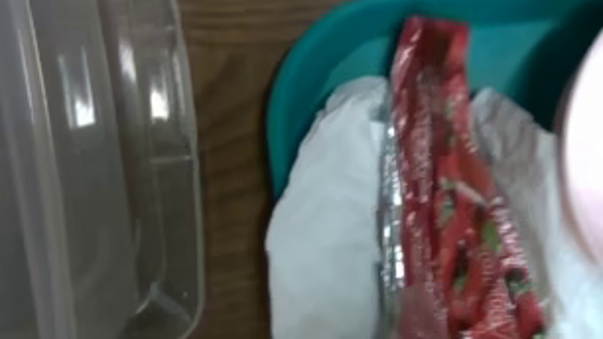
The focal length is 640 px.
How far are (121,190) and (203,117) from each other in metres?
0.04

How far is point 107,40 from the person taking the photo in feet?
0.79

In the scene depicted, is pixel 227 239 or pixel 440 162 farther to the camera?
pixel 227 239

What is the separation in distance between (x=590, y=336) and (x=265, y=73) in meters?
0.16

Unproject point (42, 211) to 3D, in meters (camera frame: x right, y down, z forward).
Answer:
(-0.056, 0.010, 0.147)

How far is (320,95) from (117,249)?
93 mm

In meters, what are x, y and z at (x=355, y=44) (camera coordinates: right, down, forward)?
(0.020, -0.045, 0.237)

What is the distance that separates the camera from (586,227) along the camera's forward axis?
0.20 meters

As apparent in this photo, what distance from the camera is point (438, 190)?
0.726ft

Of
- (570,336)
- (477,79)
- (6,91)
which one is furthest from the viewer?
(477,79)

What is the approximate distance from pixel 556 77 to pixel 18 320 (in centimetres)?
22.3

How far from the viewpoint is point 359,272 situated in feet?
0.74

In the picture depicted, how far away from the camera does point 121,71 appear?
0.789 feet

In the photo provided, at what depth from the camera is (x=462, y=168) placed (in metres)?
0.22

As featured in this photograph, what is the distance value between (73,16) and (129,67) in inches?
0.93

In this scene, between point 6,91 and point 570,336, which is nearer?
point 6,91

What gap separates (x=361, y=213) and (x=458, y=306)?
48 mm

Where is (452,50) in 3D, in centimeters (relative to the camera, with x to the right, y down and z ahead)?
(5.4, -4.2, 22.9)

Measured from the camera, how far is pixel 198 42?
0.807ft

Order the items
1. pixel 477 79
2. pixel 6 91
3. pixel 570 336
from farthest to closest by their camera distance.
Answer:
pixel 477 79 > pixel 570 336 > pixel 6 91

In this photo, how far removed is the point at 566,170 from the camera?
191 millimetres

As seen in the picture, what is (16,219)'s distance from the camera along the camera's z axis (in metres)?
0.25
